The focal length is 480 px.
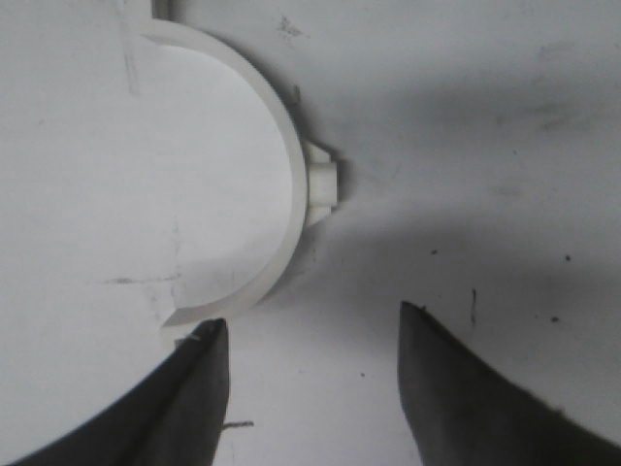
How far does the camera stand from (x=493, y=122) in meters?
0.200

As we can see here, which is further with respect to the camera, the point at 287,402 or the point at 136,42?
the point at 287,402

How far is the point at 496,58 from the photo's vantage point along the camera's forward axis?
0.646 feet

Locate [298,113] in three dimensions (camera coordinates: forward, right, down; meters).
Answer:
(0.202, -0.004, -0.046)

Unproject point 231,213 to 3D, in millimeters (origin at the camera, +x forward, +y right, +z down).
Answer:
(209, -33, -4)

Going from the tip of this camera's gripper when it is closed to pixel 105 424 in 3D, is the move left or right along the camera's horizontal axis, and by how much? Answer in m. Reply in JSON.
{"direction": "left", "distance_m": 0.033}

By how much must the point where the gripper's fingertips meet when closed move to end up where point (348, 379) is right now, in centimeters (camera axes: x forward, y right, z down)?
(10.1, 1.6, 3.9)

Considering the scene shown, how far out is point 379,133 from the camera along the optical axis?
0.202 metres

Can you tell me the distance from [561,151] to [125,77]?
0.185m

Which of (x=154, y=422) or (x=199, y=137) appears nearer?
(x=154, y=422)

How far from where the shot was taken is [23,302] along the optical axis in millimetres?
217

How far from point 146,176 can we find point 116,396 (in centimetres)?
10.3

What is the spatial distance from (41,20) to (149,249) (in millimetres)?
104

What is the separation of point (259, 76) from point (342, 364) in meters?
0.130

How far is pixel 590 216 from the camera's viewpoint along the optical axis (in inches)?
8.06

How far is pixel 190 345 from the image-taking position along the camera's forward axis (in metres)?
0.098

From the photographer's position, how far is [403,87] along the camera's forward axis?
0.199m

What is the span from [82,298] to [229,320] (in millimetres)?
66

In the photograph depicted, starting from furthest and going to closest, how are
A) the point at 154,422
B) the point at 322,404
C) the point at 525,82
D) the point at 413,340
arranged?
1. the point at 322,404
2. the point at 525,82
3. the point at 413,340
4. the point at 154,422

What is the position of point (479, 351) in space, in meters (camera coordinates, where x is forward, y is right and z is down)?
(0.214, 0.077, 0.058)

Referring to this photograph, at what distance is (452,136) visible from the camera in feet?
0.661

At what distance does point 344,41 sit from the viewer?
197 mm

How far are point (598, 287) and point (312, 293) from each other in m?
0.124

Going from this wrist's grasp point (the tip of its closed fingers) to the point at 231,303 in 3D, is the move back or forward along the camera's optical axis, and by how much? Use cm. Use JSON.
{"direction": "forward", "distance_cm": 9.2}

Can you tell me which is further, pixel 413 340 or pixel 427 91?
pixel 427 91

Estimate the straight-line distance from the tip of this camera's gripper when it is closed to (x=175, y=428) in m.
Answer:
0.046

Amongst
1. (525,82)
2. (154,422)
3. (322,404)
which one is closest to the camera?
(154,422)
